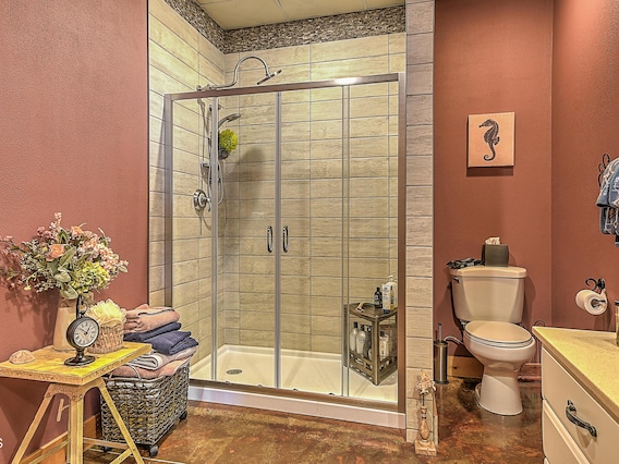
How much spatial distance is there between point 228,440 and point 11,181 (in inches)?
64.4

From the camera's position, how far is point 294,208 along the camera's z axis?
2.89 metres

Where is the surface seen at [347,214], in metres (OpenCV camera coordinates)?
(0.25, -0.12, 2.80)

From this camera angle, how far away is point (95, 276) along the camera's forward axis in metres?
1.80

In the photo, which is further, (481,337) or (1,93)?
(481,337)

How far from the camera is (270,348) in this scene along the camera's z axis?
291 centimetres

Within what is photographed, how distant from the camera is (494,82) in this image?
3194 mm

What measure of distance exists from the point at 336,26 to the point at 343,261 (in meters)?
2.05

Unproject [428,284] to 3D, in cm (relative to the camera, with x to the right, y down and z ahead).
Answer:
(64, 28, 227)

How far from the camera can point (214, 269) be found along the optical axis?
2.95 meters

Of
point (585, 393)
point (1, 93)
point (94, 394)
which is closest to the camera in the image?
point (585, 393)

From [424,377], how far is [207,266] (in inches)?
62.9

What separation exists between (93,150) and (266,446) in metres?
1.79

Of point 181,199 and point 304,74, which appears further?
point 304,74

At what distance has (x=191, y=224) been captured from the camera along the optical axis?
2.90 m

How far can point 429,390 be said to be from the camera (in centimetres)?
219

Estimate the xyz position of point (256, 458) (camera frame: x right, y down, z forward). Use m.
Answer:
(-0.26, 1.12, 2.06)

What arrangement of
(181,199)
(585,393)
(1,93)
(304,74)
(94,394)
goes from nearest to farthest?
1. (585,393)
2. (1,93)
3. (94,394)
4. (181,199)
5. (304,74)

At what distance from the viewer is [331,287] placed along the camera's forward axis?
2905mm

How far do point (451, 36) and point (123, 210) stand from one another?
2704 millimetres

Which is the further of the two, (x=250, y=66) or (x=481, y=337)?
(x=250, y=66)

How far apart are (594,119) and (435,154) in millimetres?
1079

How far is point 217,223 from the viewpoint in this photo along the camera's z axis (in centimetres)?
292
